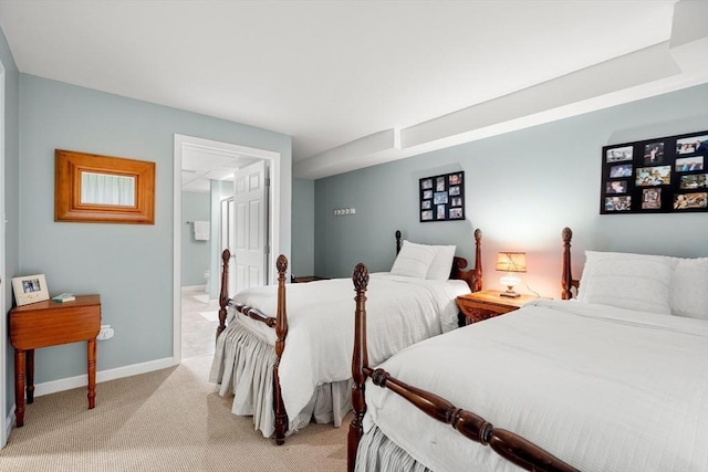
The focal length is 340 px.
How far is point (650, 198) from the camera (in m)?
2.535
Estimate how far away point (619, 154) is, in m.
2.688
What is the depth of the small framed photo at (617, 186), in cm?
270.3
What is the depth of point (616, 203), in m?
2.689
